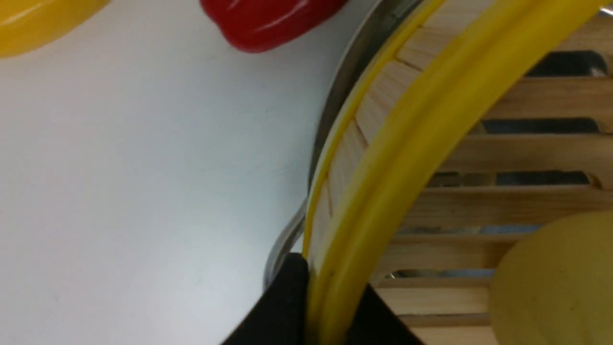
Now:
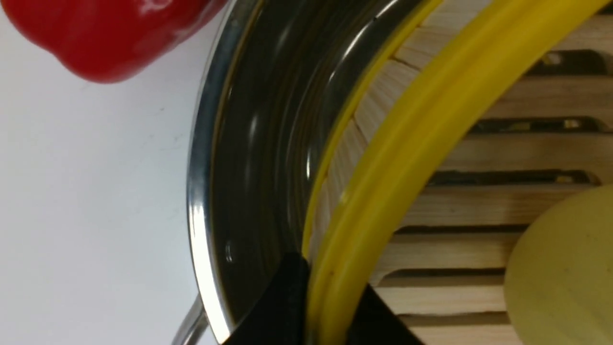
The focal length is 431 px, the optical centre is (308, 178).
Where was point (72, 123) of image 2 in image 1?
[194, 88]
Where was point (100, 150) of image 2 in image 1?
[211, 112]
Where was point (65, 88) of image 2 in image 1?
[195, 61]
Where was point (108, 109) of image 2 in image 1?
[224, 81]
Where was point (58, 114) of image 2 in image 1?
[185, 80]
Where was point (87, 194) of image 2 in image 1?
[193, 145]
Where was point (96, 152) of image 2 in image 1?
[208, 113]
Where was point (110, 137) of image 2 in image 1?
[221, 103]
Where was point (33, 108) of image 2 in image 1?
[167, 71]
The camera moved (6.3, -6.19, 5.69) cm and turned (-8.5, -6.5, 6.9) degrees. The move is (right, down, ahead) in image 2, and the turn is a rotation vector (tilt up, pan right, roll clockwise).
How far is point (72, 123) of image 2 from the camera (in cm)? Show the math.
In image 1: (194, 88)
Lens distortion: small
With the camera's turn undone = (194, 88) rotated by (8.5, 6.5, -6.9) degrees = (228, 34)
Parallax in x = 228 - 72 = 156 px
Pixels from centre = 228 - 308 = -80 px
Depth = (focal length * move right - pixels from centre * move ahead) / parallax = (431 * 6.3 - (-80) * 5.69) / 156 = (2715.3 - (-455.2)) / 156 = 3170.5 / 156 = 20.3 cm
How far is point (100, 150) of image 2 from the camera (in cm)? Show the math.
In image 1: (211, 112)
Lens distortion: small
With the camera's turn undone = (211, 112) rotated by (8.5, 6.5, -6.9) degrees = (248, 56)
Parallax in x = 248 - 100 = 148 px
Pixels from centre = 248 - 308 = -60 px
Depth = (focal length * move right - pixels from centre * move ahead) / parallax = (431 * 6.3 - (-60) * 5.69) / 148 = (2715.3 - (-341.4)) / 148 = 3056.7 / 148 = 20.7 cm
